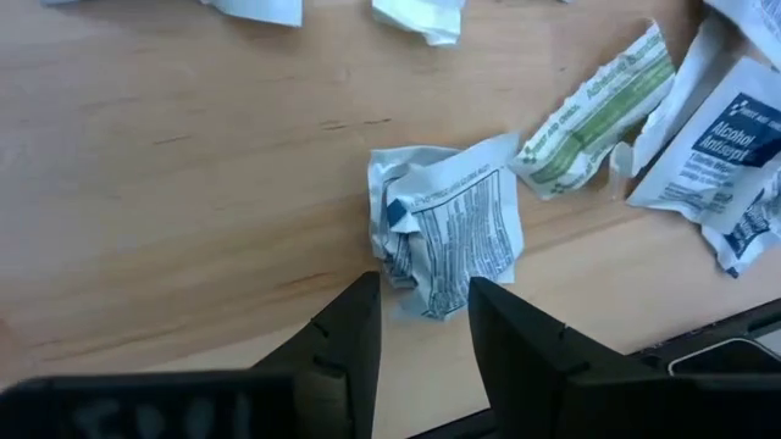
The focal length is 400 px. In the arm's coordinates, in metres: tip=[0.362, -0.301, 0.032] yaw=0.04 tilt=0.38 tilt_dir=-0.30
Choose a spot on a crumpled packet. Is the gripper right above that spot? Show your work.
Crumpled packet: at (446, 226)
Where the gripper would land: (428, 289)
Gap right in the image ~ 0.006 m
Gap up in the image ~ 0.019 m
Image right, in the arm's axes = (cos(yaw), sin(yaw)) = (cos(0.04), sin(0.04)) = (0.999, 0.040)
Image up, in the arm's axes = (-sin(yaw), cos(yaw)) = (-0.040, 0.999)
Move = gap right * image right + gap up * image up = 0.006 * (0.999, 0.040) + 0.019 * (-0.040, 0.999) = (0.005, 0.019) m
Target = tip + move = (0.362, -0.301) + (0.005, 0.019) = (0.367, -0.282) m
Length of the move = sqrt(0.005**2 + 0.019**2) = 0.01965 m
Lined up (within 0.02 m)? 0.01965 < 0.02, so yes
